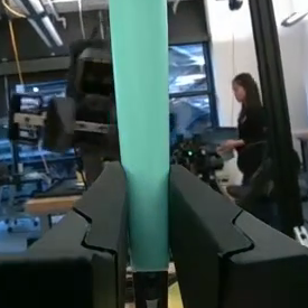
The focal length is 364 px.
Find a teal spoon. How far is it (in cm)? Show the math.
Position in the image: (137, 82)
Edge pixels: (116, 101), (168, 100)
Size in the image = √((168 − 116)² + (101 − 100)²) = 52 px
Physical size ≈ 1.3 cm
Distance from the camera = focal length × physical size / size in the image = 364 × 1.3 / 52 = 9.1 cm
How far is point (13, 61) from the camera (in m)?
4.785
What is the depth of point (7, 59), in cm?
478.5
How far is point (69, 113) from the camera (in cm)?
37.1
